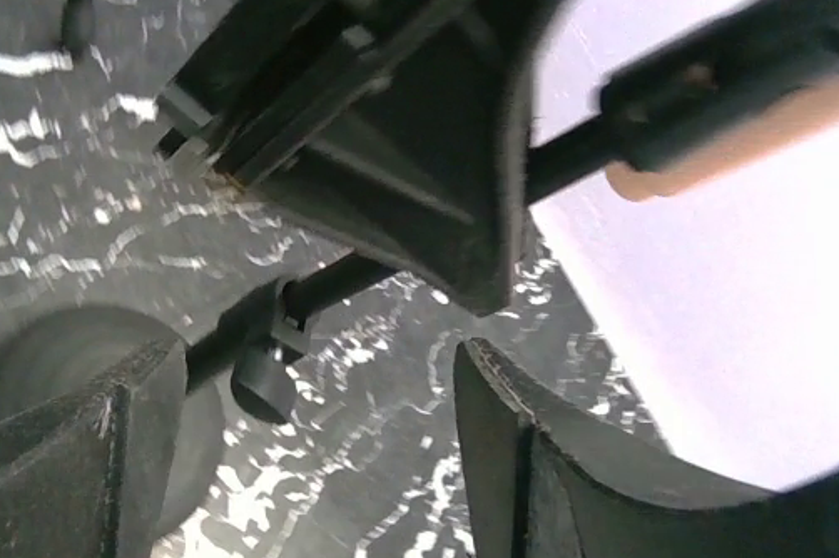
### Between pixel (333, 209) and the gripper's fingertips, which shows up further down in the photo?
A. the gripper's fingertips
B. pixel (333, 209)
A

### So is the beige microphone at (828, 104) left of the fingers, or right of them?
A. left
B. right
B

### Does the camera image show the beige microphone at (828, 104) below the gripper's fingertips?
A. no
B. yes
A

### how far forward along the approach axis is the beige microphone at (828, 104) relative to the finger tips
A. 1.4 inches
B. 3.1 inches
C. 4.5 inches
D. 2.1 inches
A

